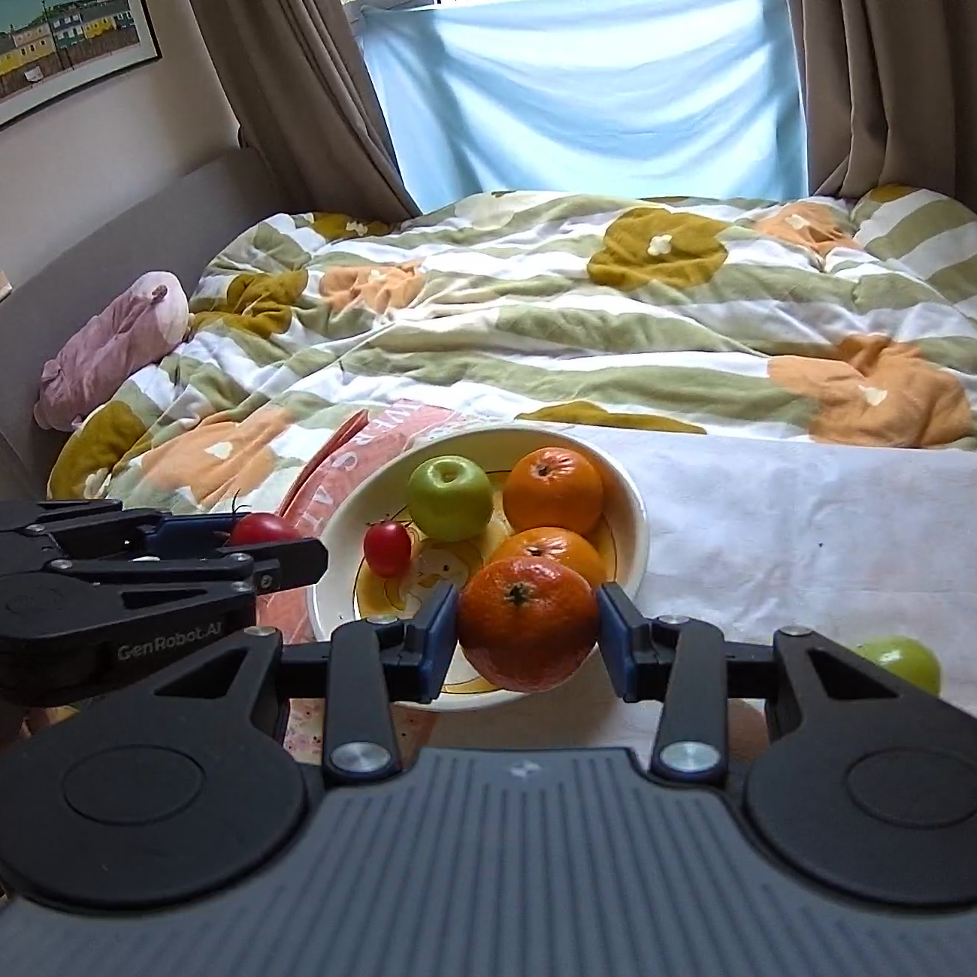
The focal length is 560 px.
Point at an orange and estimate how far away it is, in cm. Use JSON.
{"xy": [525, 624], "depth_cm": 11.5}
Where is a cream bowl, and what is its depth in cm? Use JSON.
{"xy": [633, 519], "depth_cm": 30.1}
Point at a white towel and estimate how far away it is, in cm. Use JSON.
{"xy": [854, 526], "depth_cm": 29.7}
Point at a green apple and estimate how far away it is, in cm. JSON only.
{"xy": [449, 497], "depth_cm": 32.1}
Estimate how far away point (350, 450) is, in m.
0.446
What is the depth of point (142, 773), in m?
0.045
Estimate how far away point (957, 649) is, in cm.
22.0
